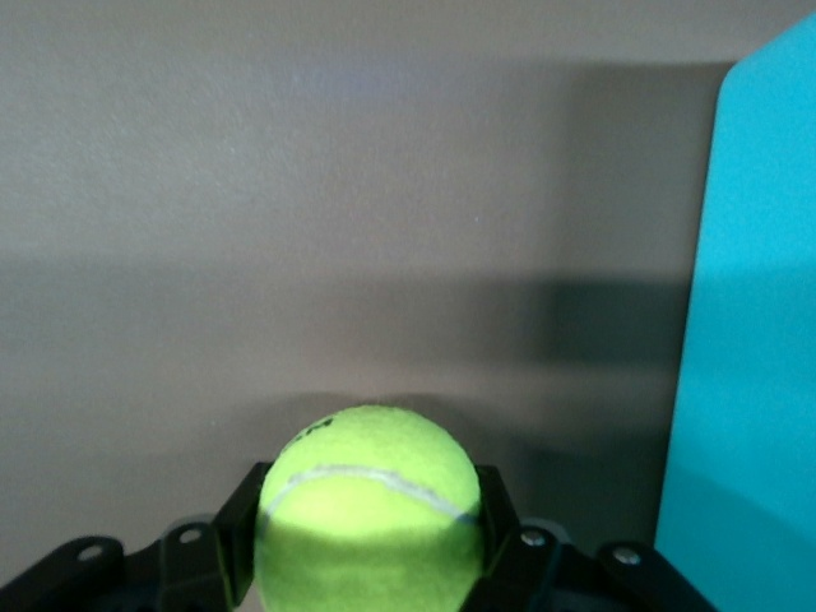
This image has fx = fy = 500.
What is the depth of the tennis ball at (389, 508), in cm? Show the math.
Real size ≈ 5.8 cm
Endpoints: (259, 508), (478, 508)
Apparent size = 478 - 259 = 219 px
Distance = focal length × real size / apparent size = 500 × 5.8 / 219 = 13.2 cm
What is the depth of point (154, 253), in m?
0.157
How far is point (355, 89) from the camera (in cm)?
15.3
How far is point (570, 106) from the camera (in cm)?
15.8
